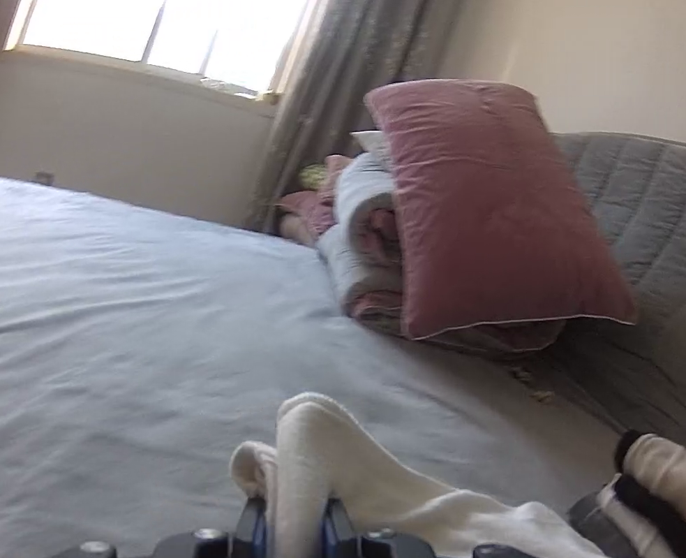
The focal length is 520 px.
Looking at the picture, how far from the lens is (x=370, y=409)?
2.032 ft

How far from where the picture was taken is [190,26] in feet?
7.715

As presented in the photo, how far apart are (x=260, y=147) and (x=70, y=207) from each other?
4.679 feet

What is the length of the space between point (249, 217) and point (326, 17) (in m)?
1.032

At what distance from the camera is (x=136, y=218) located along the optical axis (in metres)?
1.240

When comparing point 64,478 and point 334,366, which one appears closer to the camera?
point 64,478

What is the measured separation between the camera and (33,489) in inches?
11.24

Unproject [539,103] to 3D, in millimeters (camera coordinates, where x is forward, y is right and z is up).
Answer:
(1732, 712, 663)

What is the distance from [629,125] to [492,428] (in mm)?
1095

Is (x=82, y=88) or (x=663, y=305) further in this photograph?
(x=82, y=88)

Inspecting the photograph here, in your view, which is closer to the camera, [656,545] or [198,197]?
[656,545]

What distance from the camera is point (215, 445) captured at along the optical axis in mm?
428

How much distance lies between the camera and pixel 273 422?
0.508 metres

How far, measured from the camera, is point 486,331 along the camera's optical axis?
3.443ft

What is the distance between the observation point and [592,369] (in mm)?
1003

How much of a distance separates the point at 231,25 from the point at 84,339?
234.8 cm

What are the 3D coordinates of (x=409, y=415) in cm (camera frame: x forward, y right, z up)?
(63.9, 8.6, -17.0)

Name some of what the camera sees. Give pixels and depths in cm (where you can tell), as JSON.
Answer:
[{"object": "pink pillow", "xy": [492, 209], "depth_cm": 86.2}, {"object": "white sock", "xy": [324, 452]}]
